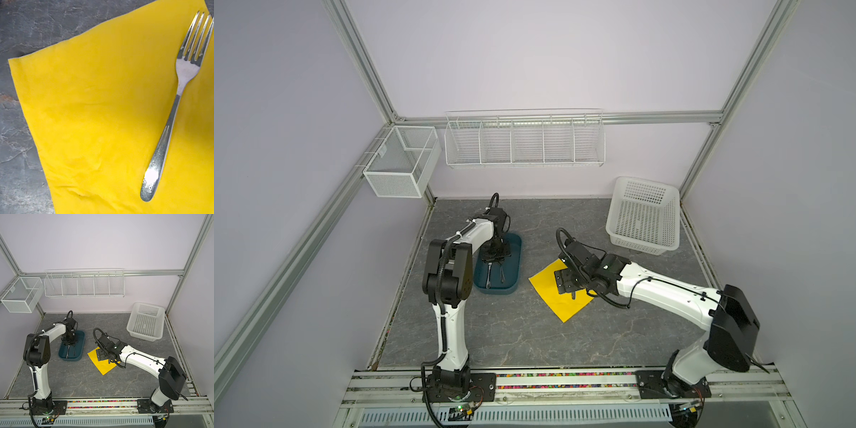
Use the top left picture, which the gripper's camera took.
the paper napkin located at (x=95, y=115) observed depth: 221 millimetres
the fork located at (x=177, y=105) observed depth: 208 millimetres
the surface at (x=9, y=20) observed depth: 241 millimetres
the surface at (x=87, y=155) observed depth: 220 millimetres
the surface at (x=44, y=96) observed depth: 225 millimetres
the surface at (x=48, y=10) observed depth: 235 millimetres
